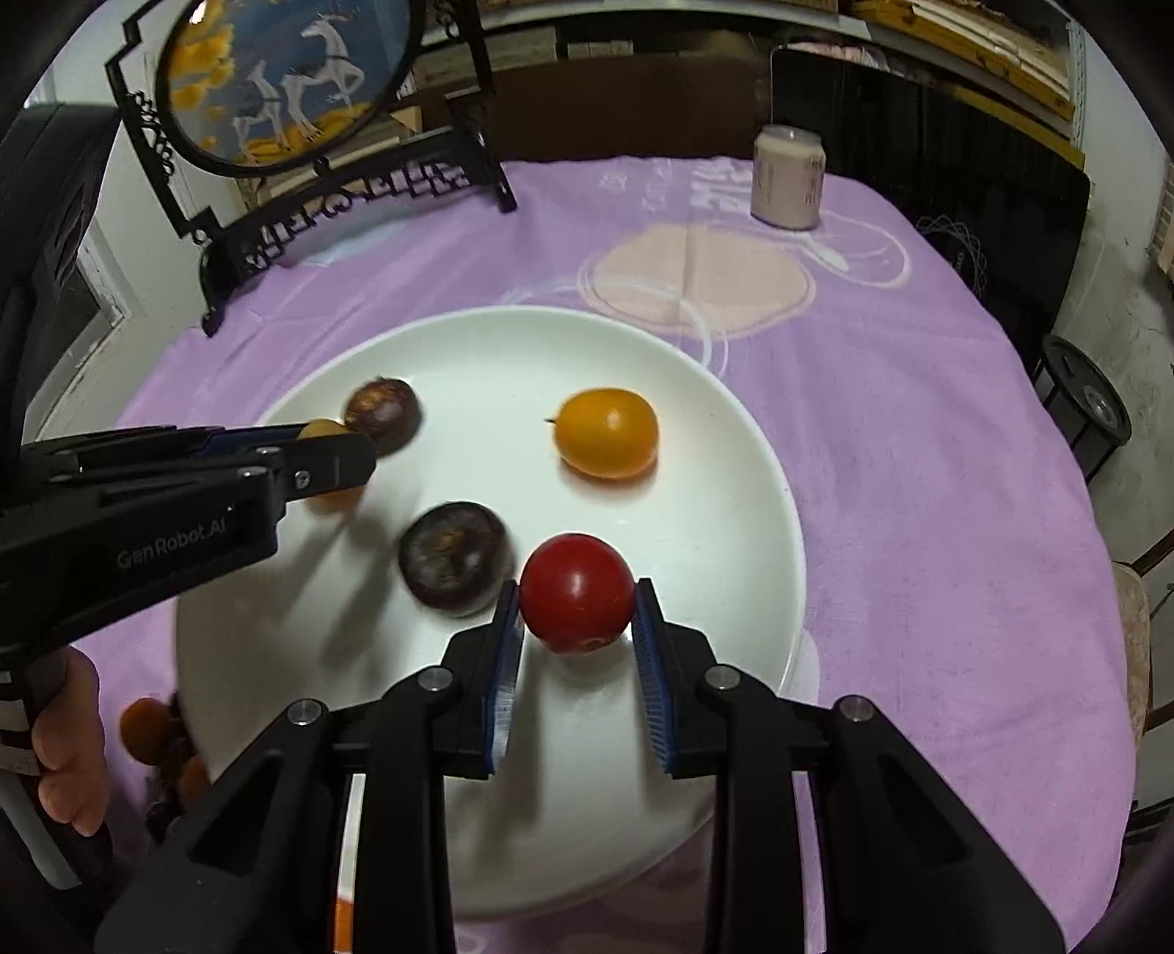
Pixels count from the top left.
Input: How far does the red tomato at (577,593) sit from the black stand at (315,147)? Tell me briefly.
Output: ~51.6 cm
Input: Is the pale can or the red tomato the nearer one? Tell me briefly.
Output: The red tomato.
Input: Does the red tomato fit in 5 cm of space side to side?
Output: yes
